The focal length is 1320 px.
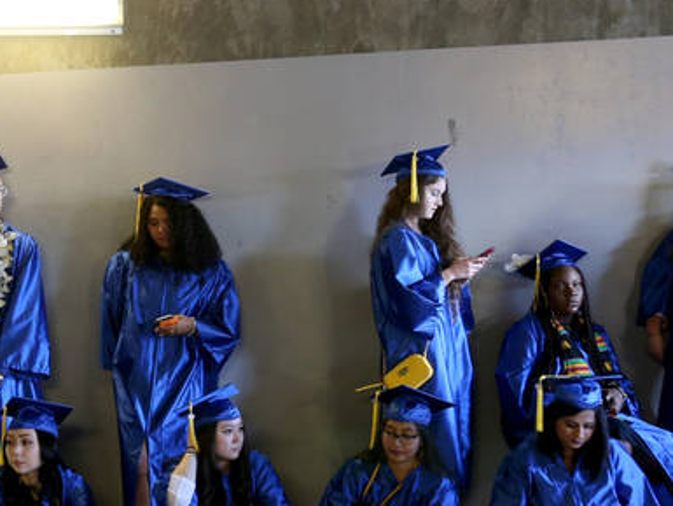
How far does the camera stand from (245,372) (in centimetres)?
672

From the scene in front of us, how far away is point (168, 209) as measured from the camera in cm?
619

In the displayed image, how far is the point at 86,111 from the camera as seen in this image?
259 inches

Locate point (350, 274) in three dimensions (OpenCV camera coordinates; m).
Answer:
(0.07, 0.11, 6.83)

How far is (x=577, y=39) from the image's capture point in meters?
7.12

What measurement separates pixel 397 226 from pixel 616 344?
4.92 ft

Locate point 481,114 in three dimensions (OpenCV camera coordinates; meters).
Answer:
(0.74, -0.71, 7.00)

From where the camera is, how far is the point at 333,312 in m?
6.81

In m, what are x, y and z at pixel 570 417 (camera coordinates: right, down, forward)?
(0.91, 0.65, 5.29)

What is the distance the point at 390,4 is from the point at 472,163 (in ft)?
3.02

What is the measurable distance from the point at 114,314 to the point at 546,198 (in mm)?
2356

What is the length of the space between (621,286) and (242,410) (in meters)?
2.08

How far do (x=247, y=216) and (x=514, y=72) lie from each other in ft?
5.20

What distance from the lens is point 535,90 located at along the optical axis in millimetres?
7060

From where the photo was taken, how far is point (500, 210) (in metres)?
7.00

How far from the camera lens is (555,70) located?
7083 millimetres

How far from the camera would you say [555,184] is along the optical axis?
23.2 ft

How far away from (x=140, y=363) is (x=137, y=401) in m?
0.18
